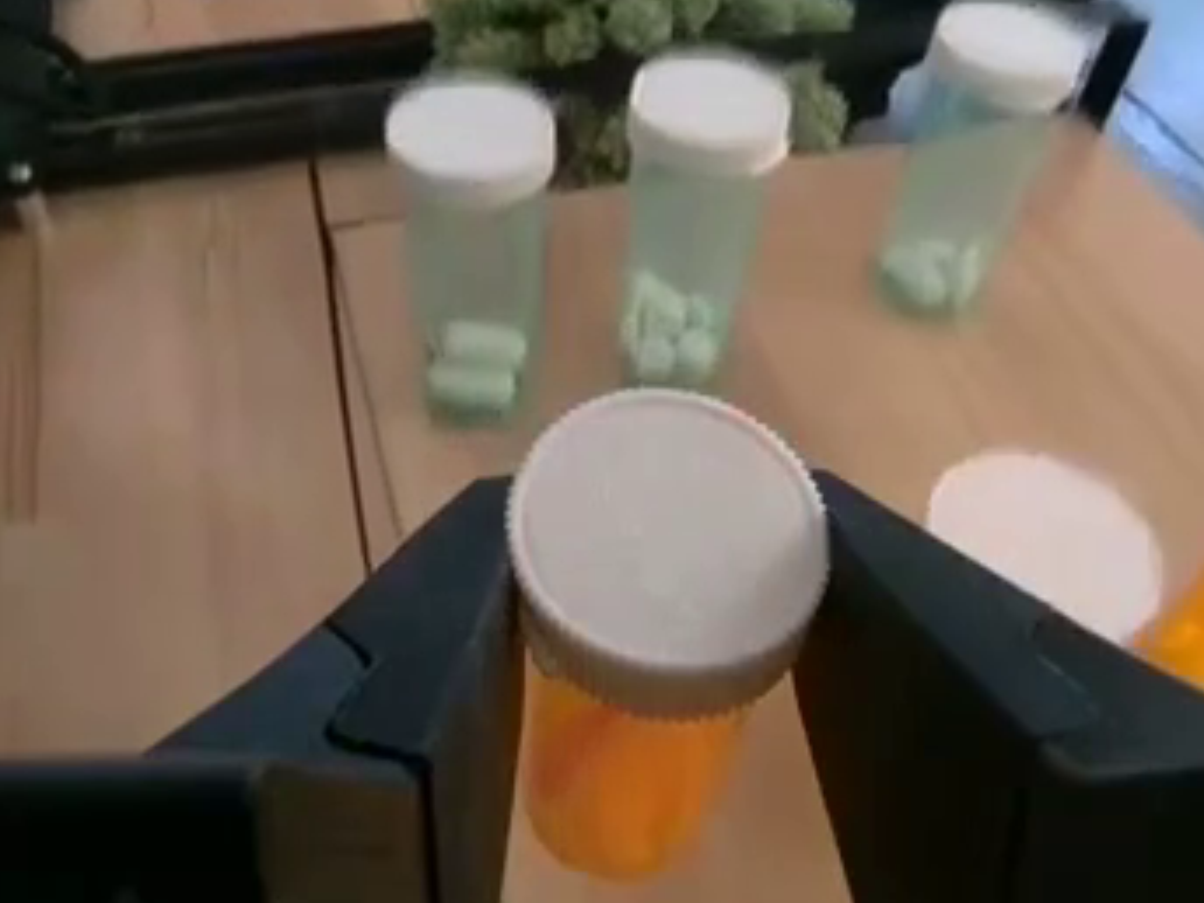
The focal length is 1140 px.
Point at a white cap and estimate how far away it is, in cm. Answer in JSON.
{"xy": [666, 516], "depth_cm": 9.0}
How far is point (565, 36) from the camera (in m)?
0.377
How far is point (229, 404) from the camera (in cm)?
40.6
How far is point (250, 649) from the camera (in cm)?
33.9
